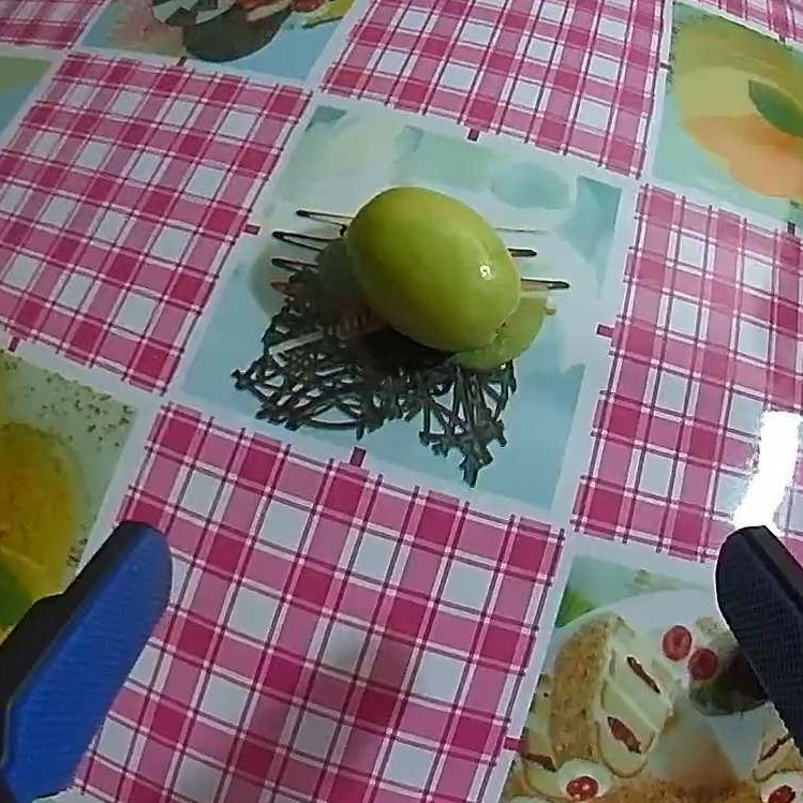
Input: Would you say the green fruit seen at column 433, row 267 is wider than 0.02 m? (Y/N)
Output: Y
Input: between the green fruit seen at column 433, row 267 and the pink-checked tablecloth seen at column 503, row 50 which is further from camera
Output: the pink-checked tablecloth
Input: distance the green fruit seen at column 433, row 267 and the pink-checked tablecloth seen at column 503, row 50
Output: roughly 0.12 m
